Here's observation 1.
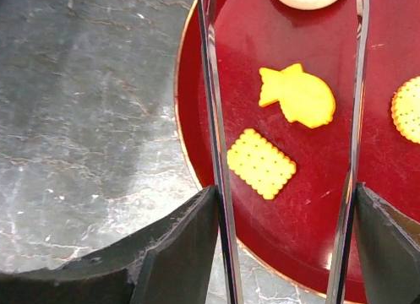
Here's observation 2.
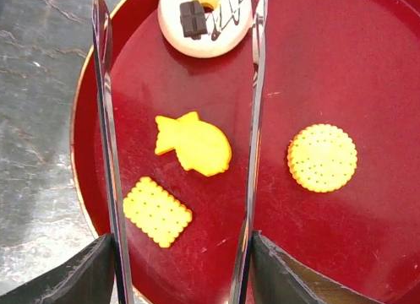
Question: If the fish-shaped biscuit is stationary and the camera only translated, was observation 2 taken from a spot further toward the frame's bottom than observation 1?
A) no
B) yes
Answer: A

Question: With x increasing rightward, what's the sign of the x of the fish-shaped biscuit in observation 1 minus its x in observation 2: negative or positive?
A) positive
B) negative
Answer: A

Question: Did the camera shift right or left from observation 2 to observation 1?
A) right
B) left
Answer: B

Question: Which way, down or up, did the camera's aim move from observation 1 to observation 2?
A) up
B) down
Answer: A

